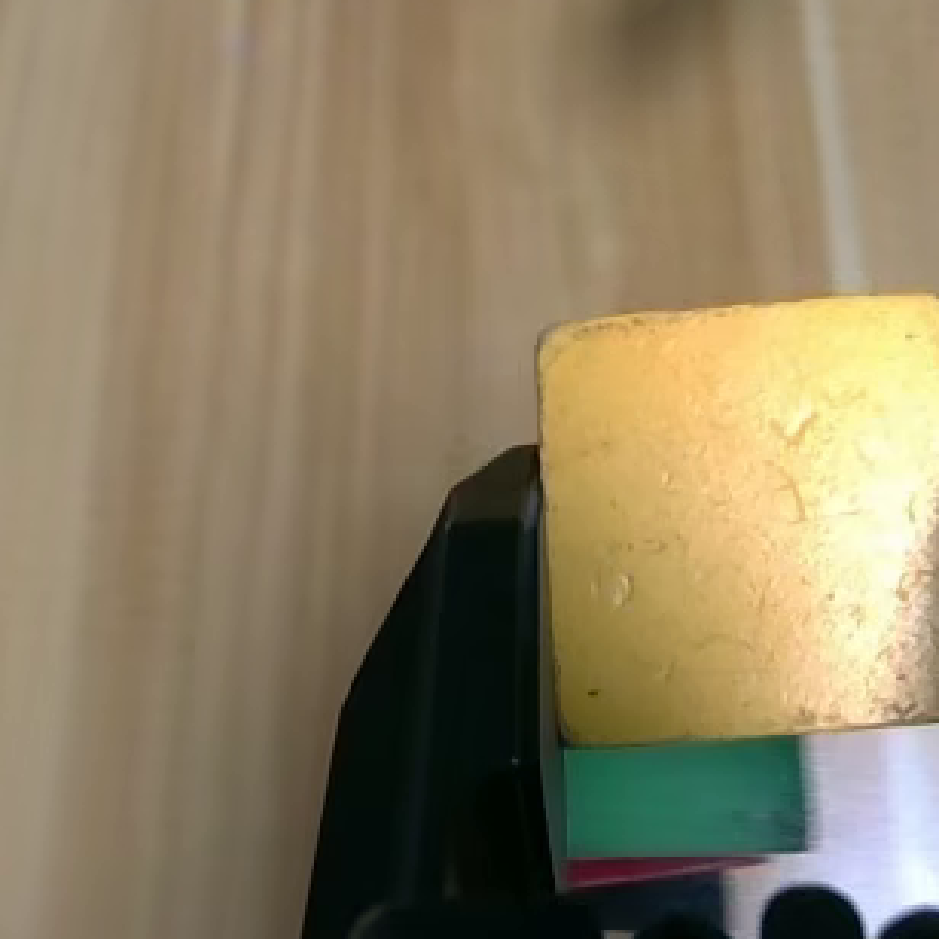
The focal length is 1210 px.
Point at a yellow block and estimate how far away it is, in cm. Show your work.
Pixel: (757, 541)
Edges: (736, 309), (772, 732)
Apparent size = sqrt((772 - 736)**2 + (732 - 309)**2) = 425 px
Actual size ~ 4.0 cm
Depth = focal length * actual size / apparent size = 1210 * 4.0 / 425 = 11.4 cm
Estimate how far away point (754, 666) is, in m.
0.110
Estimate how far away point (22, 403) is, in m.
0.269
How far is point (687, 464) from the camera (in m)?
0.115
